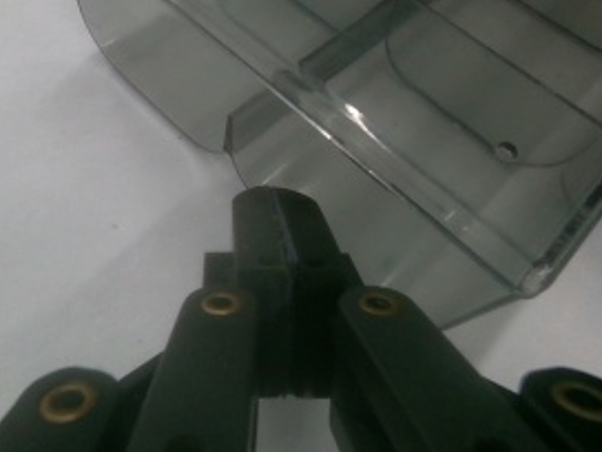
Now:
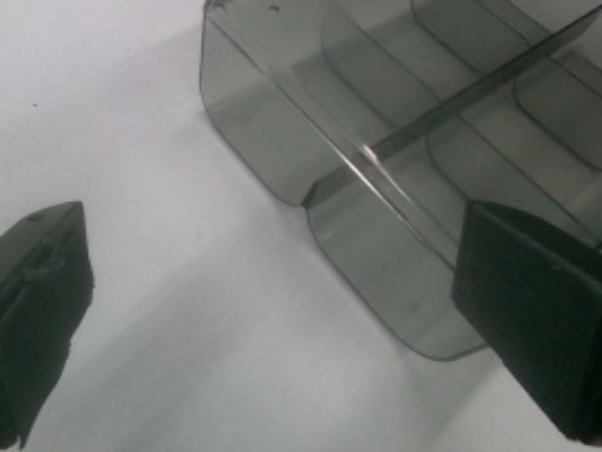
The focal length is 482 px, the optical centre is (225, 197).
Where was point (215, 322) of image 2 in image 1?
[128, 316]
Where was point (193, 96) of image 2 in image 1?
[92, 37]
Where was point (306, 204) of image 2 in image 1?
[229, 149]
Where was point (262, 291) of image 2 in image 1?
[187, 267]
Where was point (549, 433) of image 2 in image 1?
hidden
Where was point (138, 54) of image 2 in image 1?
out of view
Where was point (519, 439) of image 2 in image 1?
hidden
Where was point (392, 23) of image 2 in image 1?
out of view
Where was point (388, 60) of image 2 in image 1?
out of view
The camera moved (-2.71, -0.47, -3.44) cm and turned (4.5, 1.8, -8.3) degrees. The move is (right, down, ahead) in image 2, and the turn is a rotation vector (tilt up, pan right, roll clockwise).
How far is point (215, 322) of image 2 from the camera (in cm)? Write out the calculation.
Same point in image 1: (128, 316)
Lens distortion: small
Without the rotation = (128, 316) rotated by (-4.5, -1.8, 8.3) degrees = (90, 341)
Shift in x = 90 - 215 = -125 px
Pixels from centre = 90 - 225 = -135 px
Depth = (focal length * move right - pixels from centre * move ahead) / shift = (482 * (-2.71) - (-135) * (-3.44)) / (-125) = (-1306.22 - 464.4) / (-125) = -1770.62 / (-125) = 14.2 cm
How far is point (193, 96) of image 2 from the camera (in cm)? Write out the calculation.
Same point in image 1: (92, 37)
Lens distortion: small
Without the rotation = (92, 37) rotated by (-4.5, -1.8, 8.3) degrees = (101, 59)
Shift in x = 101 - 193 = -92 px
Pixels from centre = 101 - 225 = -124 px
Depth = (focal length * move right - pixels from centre * move ahead) / shift = (482 * (-2.71) - (-124) * (-3.44)) / (-92) = (-1306.22 - 426.56) / (-92) = -1732.78 / (-92) = 18.8 cm
